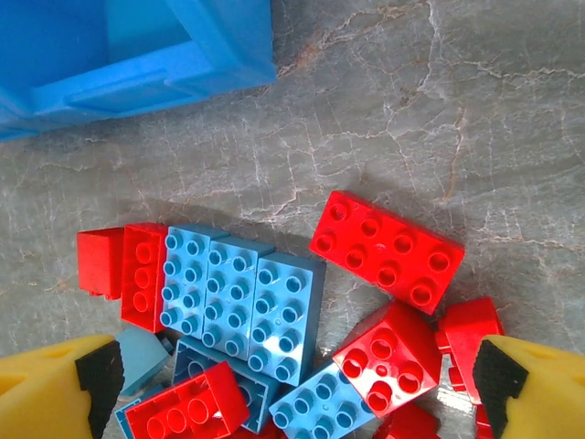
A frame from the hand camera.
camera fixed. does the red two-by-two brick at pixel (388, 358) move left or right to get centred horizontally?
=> left
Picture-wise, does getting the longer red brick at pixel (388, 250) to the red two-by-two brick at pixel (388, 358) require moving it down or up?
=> down
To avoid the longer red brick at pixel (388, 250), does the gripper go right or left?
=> left
